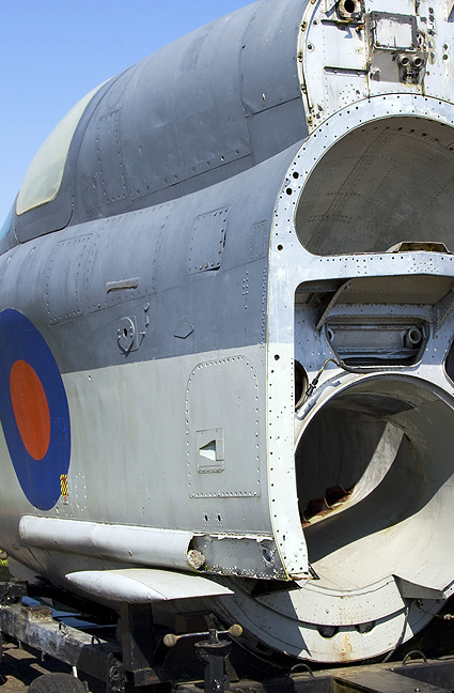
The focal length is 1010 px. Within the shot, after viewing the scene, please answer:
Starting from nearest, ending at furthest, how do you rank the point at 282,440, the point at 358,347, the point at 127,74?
the point at 282,440
the point at 358,347
the point at 127,74

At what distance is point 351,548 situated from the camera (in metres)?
6.09

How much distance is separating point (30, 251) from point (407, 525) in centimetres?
315

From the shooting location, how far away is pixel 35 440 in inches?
267

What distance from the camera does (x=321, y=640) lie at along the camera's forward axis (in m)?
5.29

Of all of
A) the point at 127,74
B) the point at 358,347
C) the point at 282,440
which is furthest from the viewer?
the point at 127,74

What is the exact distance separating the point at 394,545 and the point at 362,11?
2.99 metres

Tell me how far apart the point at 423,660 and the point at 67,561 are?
2.42m

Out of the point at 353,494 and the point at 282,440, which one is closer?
the point at 282,440

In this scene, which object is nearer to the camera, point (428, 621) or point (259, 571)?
point (259, 571)

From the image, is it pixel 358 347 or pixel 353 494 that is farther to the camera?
pixel 353 494

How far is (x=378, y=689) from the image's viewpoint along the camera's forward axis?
4703 mm

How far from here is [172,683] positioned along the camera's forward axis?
4.95 m

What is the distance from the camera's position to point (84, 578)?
5599 mm

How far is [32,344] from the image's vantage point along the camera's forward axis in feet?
22.0

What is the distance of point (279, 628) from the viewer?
5.16m

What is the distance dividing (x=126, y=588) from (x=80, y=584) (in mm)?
746

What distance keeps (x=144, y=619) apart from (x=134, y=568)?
25.5 inches

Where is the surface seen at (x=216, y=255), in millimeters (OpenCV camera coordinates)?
(-53, -455, 5086)

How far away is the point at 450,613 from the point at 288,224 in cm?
266

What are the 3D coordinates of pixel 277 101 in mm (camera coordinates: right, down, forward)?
(253, -1230, 5130)

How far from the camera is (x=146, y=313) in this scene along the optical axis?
5.57 metres

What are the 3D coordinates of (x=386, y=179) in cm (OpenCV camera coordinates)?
(89, -93, 567)
